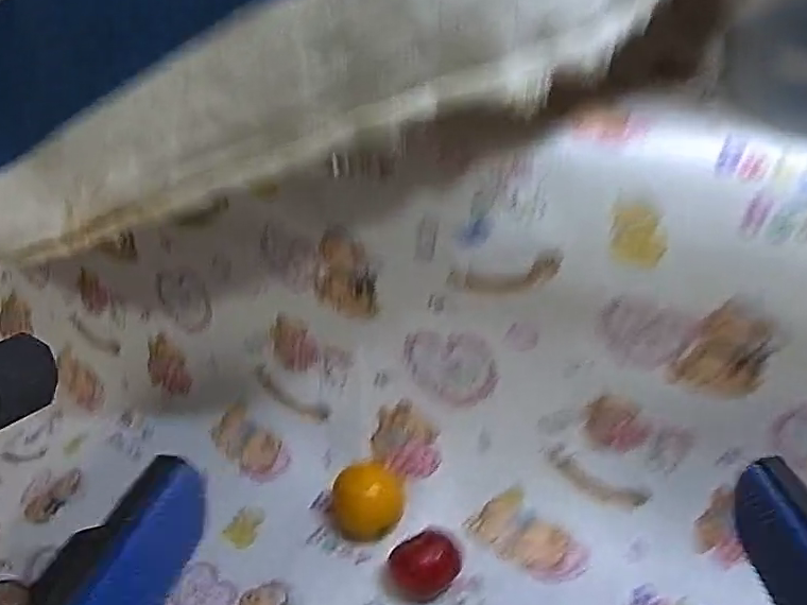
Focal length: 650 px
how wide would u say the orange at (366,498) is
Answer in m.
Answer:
Around 0.028 m.
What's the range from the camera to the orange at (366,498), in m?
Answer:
Around 0.226 m.
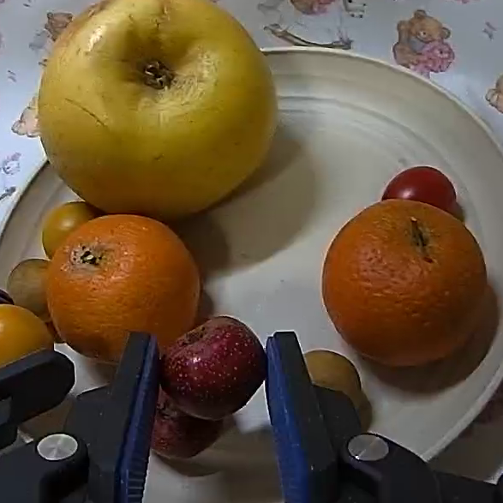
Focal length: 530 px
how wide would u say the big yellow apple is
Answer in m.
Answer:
Around 0.080 m.
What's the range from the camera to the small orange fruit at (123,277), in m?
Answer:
Around 0.152 m.
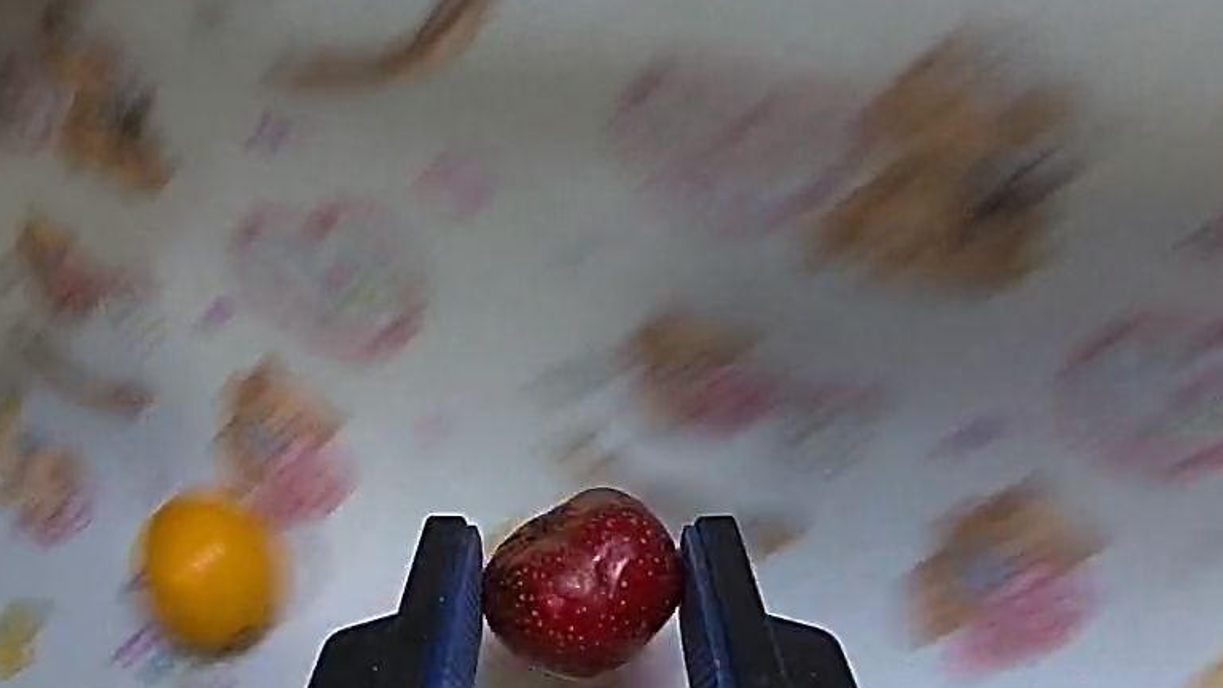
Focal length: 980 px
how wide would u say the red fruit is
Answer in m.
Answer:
Around 0.024 m.
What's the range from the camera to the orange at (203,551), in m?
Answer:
Around 0.155 m.
